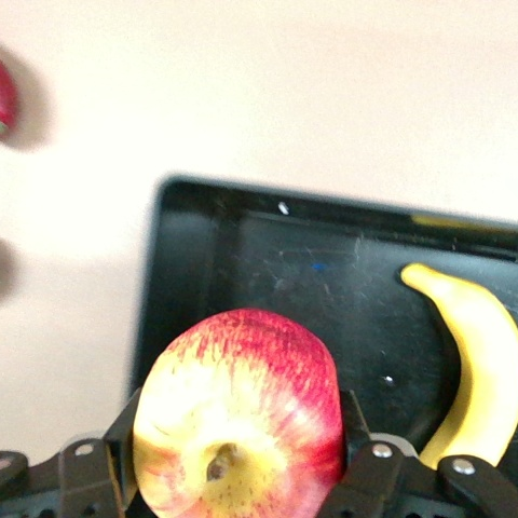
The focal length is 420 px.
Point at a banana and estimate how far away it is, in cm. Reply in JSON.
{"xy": [479, 425], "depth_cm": 26.1}
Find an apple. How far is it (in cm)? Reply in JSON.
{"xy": [237, 425], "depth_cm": 11.1}
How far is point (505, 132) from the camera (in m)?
0.294
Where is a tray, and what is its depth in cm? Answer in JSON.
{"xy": [314, 259], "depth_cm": 31.5}
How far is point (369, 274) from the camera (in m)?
0.310
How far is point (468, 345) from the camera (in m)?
0.268
